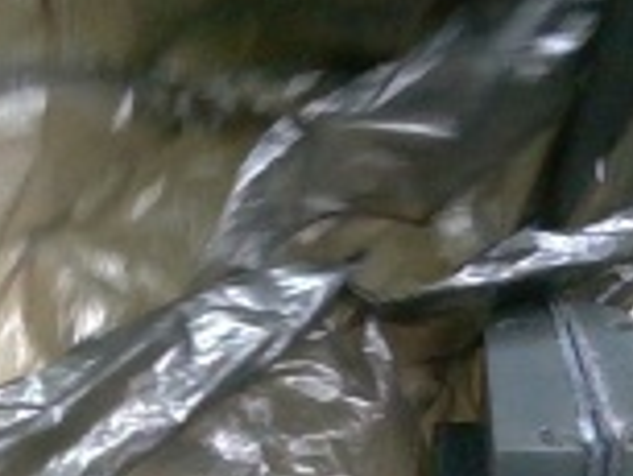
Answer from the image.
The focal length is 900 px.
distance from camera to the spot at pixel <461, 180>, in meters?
About 0.143 meters.
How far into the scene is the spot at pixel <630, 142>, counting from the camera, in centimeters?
Estimated at 12.7 centimeters.
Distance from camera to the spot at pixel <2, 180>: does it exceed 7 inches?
Yes.
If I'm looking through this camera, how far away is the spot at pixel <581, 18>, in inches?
Somewhere near 5.4 inches.
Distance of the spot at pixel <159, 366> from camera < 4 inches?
No.
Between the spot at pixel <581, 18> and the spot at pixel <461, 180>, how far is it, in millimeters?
About 31 millimeters.
